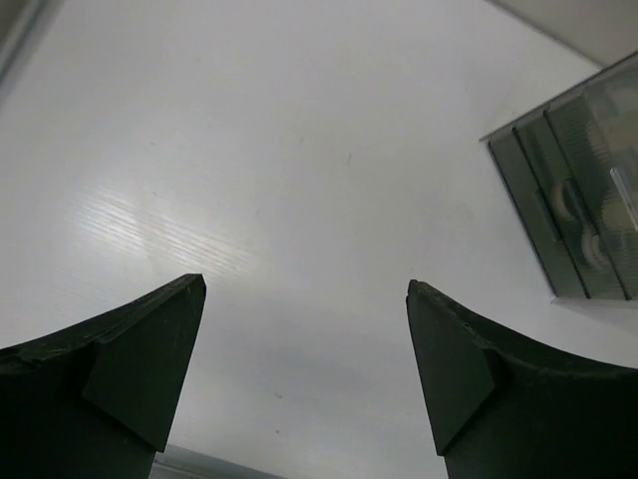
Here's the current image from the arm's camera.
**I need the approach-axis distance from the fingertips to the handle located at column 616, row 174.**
225 millimetres

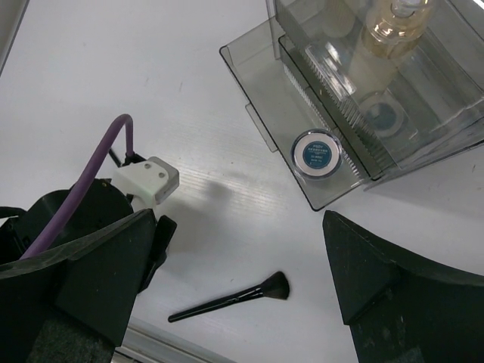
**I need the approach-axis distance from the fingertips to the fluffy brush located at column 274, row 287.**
74 millimetres

